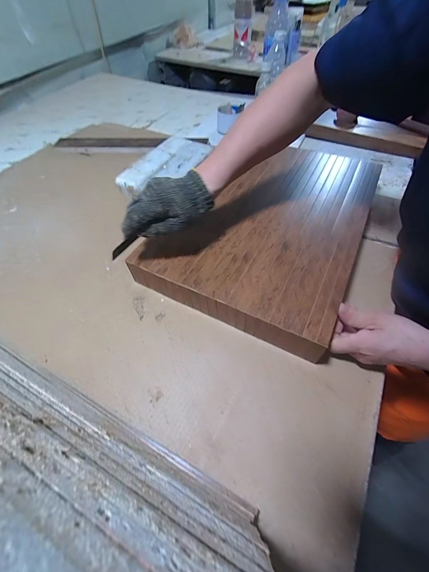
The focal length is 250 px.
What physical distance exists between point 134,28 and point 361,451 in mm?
2252

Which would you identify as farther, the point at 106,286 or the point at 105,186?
the point at 105,186

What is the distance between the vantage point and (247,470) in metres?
0.288

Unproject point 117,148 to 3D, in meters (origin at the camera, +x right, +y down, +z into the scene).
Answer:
(-0.283, -0.400, 0.729)

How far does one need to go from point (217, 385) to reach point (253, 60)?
5.180ft

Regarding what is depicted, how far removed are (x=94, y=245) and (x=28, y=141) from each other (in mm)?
564

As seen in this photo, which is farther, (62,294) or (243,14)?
(243,14)

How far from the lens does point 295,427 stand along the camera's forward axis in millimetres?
313

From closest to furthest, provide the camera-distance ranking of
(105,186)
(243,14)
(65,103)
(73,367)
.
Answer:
(73,367) → (105,186) → (65,103) → (243,14)

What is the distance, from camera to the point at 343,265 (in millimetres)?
384

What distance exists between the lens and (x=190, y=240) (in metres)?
0.445

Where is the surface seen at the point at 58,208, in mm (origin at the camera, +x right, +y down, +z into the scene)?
(-371, -184, 597)

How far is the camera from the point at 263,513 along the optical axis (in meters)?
0.268

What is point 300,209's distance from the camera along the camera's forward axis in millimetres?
465

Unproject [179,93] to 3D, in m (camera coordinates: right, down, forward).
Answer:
(-0.145, -0.799, 1.044)

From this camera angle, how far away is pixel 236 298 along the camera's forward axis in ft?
1.175

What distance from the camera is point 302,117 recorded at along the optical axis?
34.7 cm

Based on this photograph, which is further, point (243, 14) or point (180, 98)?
point (243, 14)

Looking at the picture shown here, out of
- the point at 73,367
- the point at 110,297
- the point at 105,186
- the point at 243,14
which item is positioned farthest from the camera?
the point at 243,14

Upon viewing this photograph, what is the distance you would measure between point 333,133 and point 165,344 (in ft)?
2.452

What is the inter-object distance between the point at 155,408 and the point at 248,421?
123 mm

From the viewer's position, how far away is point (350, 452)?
0.297m

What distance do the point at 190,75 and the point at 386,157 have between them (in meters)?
1.251
